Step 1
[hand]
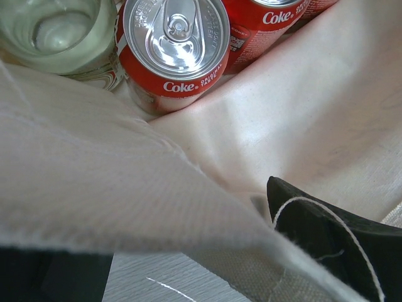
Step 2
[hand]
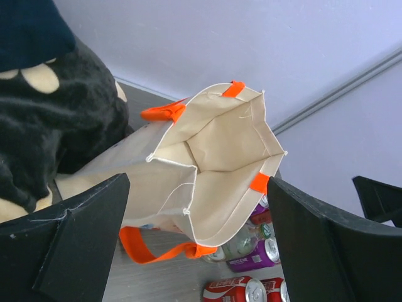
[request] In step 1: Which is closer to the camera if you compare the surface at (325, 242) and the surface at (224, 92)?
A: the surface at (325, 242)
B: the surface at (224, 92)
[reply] A
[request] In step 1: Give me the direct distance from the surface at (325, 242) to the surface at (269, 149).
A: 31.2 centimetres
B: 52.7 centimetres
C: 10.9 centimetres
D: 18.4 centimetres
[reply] D
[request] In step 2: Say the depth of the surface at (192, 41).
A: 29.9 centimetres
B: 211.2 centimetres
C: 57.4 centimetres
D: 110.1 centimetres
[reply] C
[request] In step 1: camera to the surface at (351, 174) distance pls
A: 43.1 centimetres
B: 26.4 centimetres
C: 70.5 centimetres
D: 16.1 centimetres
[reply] B
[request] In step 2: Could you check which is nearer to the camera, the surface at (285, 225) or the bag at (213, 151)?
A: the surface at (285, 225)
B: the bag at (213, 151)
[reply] A
